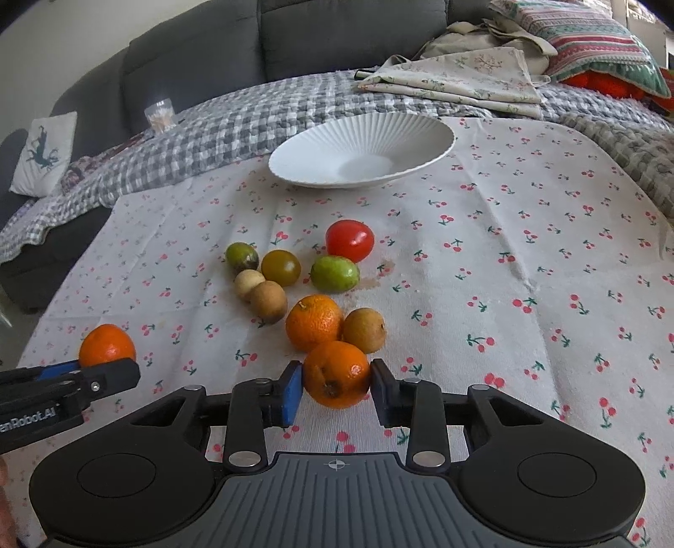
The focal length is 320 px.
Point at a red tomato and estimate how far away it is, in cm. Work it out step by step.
Location: (349, 238)
Endpoints: (326, 231), (372, 247)
Size in the image = sqrt((372 - 326)^2 + (247 - 231)^2) = 49 px
Physical size: about 3.8 cm
Depth = focal length * physical size / size in the image = 320 * 3.8 / 49 = 24.8 cm
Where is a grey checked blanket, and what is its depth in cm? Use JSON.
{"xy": [244, 124], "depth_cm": 45.1}
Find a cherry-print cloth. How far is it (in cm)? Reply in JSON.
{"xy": [518, 269], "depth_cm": 20.6}
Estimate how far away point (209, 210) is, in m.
0.37
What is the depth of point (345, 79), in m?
0.61
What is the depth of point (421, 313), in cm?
19.8
